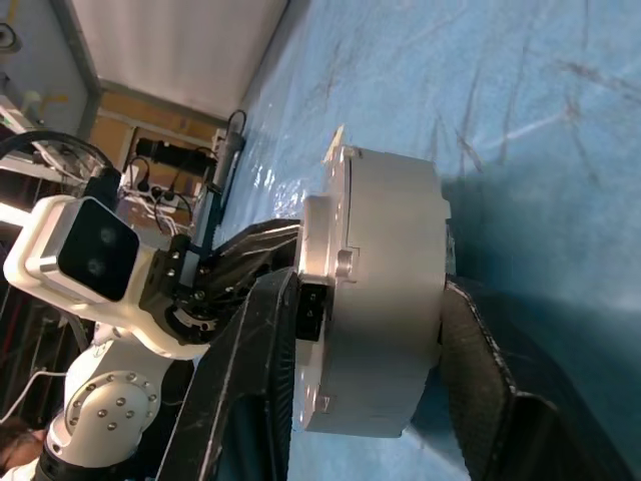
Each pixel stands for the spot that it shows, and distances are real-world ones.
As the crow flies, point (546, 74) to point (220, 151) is 758 mm.
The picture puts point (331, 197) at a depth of 106 mm.
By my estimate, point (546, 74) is 110 mm from the camera.
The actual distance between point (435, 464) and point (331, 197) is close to 80 mm.
